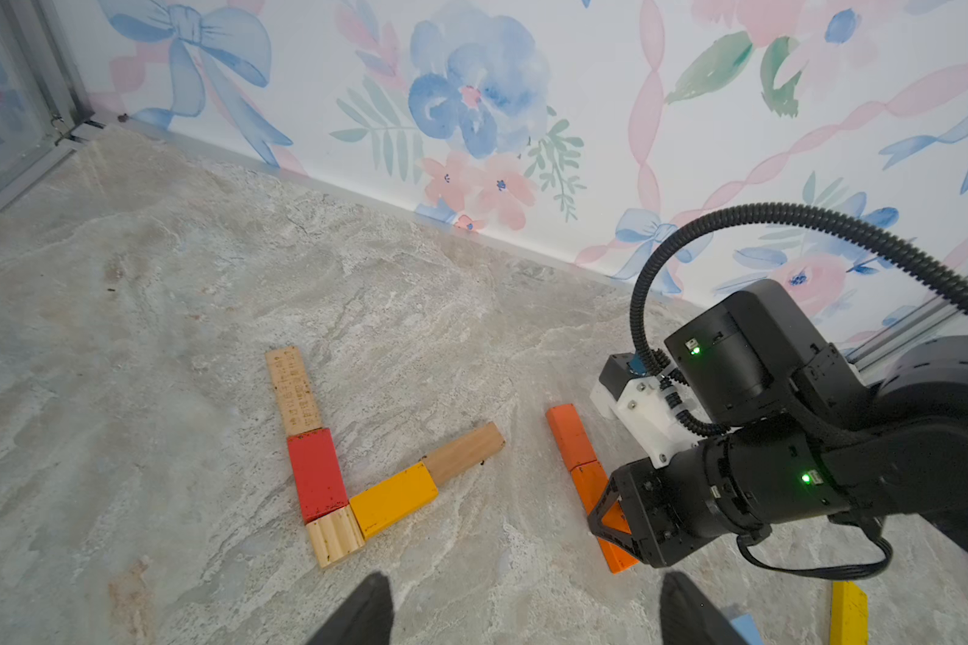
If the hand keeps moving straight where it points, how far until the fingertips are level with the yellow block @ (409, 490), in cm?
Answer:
17.6
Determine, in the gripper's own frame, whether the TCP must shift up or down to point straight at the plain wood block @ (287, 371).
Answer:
down
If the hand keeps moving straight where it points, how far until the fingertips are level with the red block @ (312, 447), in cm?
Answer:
18.2
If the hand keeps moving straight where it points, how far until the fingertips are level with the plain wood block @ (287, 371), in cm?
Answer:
22.7
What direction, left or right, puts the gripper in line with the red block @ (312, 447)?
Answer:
left
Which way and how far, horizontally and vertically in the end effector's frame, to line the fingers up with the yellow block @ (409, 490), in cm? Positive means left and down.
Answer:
(9.2, 14.1)
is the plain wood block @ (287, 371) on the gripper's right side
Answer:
no
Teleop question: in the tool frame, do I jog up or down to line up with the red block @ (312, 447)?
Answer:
down
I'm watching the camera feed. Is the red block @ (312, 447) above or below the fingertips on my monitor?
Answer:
above
